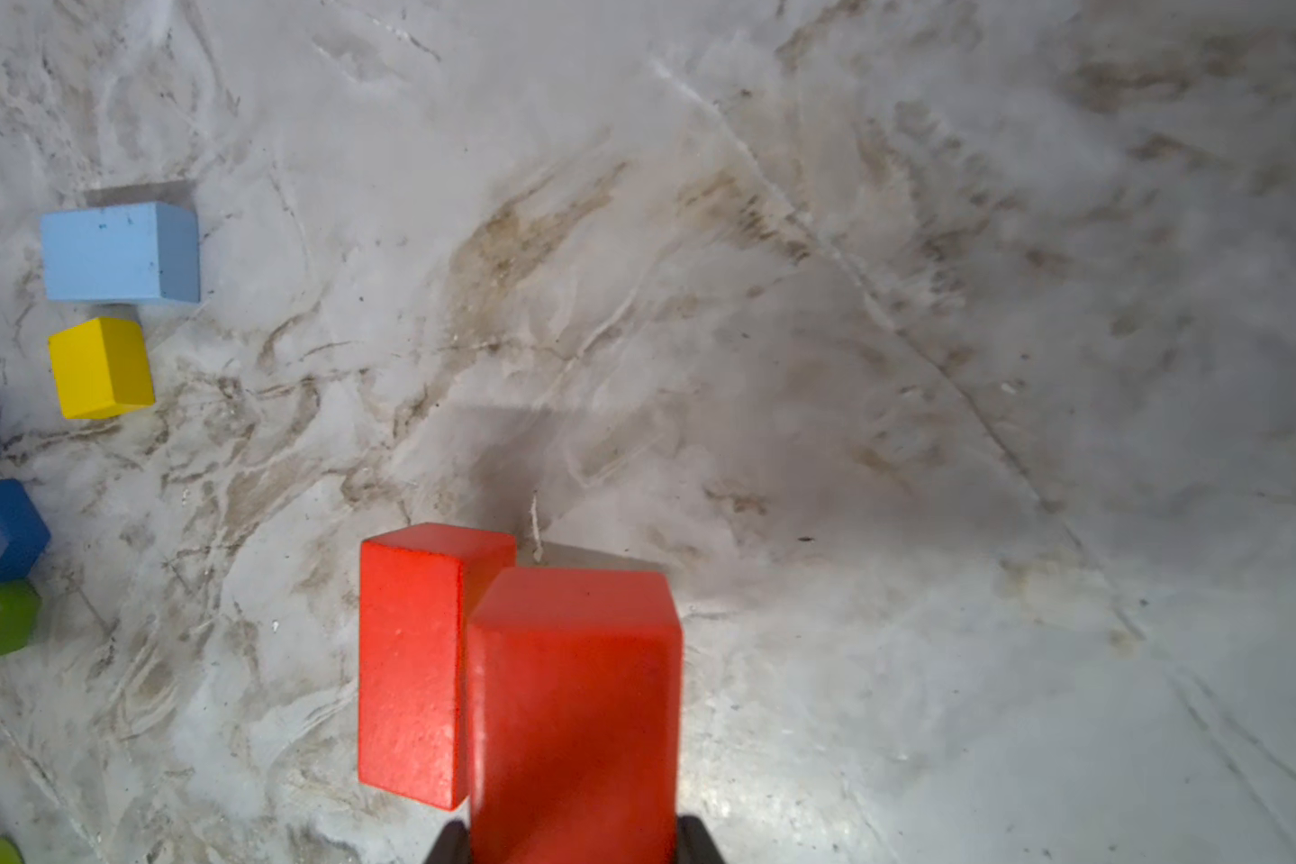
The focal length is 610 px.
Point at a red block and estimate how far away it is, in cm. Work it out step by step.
Pixel: (570, 634)
Edges: (471, 802), (674, 807)
Size in the image = sqrt((674 - 471)^2 + (807 - 802)^2) = 203 px
Actual size ≈ 2.8 cm
Depth = focal length * actual size / size in the image = 610 * 2.8 / 203 = 8.4 cm
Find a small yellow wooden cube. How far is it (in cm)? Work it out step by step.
Pixel: (102, 371)
Edges: (54, 377), (146, 359)
Size in the image = sqrt((146 - 54)^2 + (377 - 359)^2) = 94 px
Actual size ≈ 3.5 cm
Depth = focal length * actual size / size in the image = 610 * 3.5 / 94 = 22.7 cm
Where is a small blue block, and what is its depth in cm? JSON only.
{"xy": [120, 251], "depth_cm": 20.7}
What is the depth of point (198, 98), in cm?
20.7
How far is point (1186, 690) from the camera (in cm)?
12.9
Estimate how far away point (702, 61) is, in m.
0.15
